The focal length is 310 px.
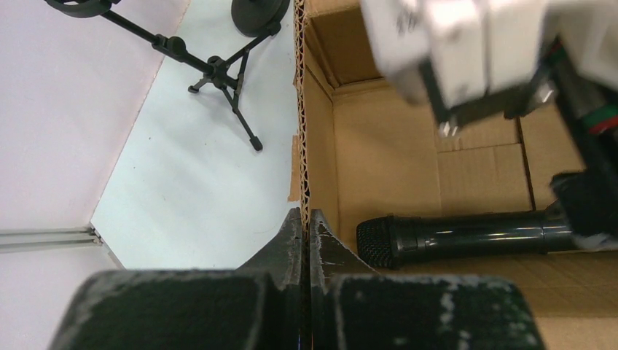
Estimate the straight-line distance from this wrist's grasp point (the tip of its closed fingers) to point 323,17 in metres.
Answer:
0.16

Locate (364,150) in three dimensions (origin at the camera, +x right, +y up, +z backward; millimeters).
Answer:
(55, 26, -331)

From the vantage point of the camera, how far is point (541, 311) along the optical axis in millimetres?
180

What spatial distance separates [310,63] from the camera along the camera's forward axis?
250mm

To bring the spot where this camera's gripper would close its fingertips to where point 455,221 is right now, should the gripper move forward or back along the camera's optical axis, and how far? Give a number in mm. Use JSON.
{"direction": "forward", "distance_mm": 122}

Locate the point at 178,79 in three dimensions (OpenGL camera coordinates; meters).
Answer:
(-0.248, 0.179, -0.584)

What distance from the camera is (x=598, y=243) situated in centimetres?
9.1

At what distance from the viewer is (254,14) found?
0.49 metres

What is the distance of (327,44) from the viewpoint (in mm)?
263

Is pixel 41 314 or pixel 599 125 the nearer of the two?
pixel 599 125

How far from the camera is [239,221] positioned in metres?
0.48

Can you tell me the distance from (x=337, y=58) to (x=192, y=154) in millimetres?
353

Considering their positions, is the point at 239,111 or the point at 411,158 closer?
the point at 411,158

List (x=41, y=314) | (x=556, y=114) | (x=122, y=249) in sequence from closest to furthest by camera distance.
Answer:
(x=556, y=114) < (x=41, y=314) < (x=122, y=249)

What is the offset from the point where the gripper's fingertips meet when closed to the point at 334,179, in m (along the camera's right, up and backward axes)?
(0.025, 0.016, -0.167)

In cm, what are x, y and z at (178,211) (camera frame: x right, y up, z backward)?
(-23.0, -6.3, -54.3)

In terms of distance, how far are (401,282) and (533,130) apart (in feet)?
1.07

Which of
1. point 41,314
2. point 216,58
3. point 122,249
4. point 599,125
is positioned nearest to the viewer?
point 599,125

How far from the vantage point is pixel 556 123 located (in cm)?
28.4

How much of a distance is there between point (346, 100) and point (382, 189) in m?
0.10

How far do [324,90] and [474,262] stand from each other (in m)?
0.21

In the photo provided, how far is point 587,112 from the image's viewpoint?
8.8cm

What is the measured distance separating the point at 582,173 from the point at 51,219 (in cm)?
80.7

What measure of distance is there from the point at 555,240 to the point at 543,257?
0.02m

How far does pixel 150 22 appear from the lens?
0.58m

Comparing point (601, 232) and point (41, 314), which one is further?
point (41, 314)

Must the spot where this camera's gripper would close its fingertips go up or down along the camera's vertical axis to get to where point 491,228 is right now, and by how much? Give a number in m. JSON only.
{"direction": "down", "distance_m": 0.025}
